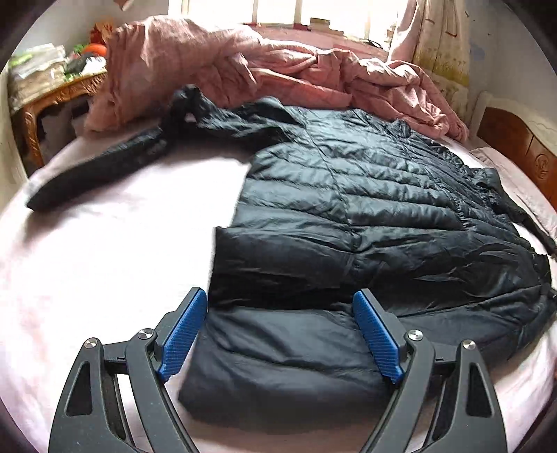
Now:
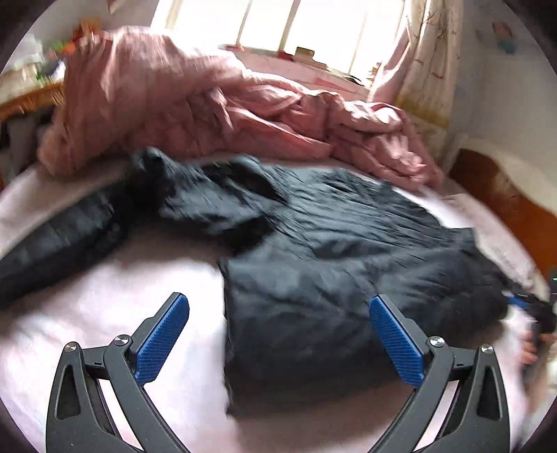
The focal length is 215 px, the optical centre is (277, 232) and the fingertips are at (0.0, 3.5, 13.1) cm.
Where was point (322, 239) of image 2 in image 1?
[332, 145]
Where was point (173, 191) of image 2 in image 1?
[208, 116]
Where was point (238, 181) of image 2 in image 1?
[262, 115]
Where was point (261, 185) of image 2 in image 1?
[281, 116]
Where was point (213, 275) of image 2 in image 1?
[239, 164]
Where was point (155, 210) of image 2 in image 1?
[195, 125]
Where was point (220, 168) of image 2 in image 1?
[246, 109]
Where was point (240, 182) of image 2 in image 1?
[264, 115]
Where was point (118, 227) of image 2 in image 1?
[165, 142]
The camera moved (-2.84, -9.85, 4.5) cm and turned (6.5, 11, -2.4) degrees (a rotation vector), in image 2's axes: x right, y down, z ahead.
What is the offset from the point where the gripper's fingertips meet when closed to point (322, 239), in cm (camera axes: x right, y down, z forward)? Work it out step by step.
Match in image 1: (332, 145)
Lens distortion: too large to triangulate
Depth: about 26.5 cm
Right of the camera = (x - centre x) * depth / focal length = (322 - 277) * 26.5 / 215 = 5.5 cm
Down from the camera = (y - centre y) * depth / focal length = (239 - 232) * 26.5 / 215 = 0.9 cm
From the fingertips = (right, down, depth) - fingertips = (5.5, 0.9, 26.5) - (0.0, 3.5, 13.1) = (5.5, -2.6, 13.4) cm
Would closing now pinch that exact spot? no
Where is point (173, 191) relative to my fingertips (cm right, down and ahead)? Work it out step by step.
Match in image 1: (208, 116)
Lens distortion: too large to triangulate
Depth: about 20.9 cm
Right of the camera: about -11.2 cm
Down from the camera: about -4.4 cm
From the fingertips = (right, down, depth) - fingertips = (-11.2, -4.4, 20.9) - (0.0, 3.5, 13.1) = (-11.2, -7.9, 7.8) cm
Would closing now pinch that exact spot? no
